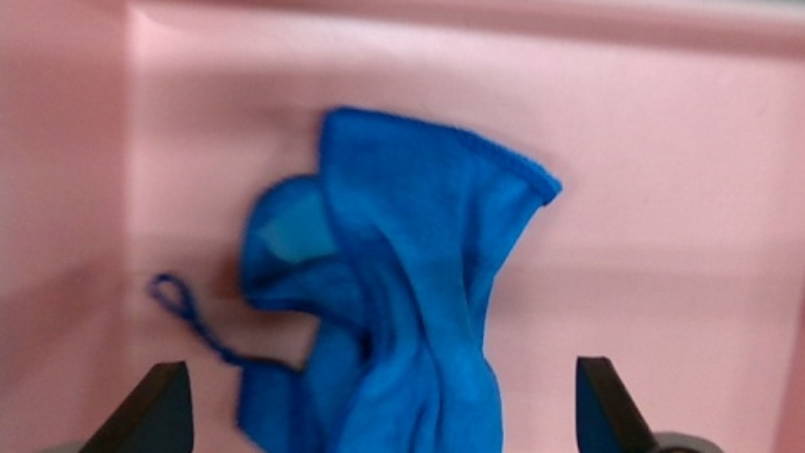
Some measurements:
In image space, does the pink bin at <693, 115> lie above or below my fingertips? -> The pink bin at <693, 115> appears above the fingertips in the photo.
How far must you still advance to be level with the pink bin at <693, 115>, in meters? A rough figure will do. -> The pink bin at <693, 115> lies ahead of the gripper tips, along the gripper axis, by 0.12 m.
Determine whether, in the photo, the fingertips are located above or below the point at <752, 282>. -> The fingertips appear below the point at <752, 282> in the photo.
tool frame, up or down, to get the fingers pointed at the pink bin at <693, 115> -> In the end effector's frame, the vertical direction toward the pink bin at <693, 115> is up.
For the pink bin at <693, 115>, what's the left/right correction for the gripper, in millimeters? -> Relative to the jaws, the side-to-side position of the pink bin at <693, 115> is 125 mm to the right.
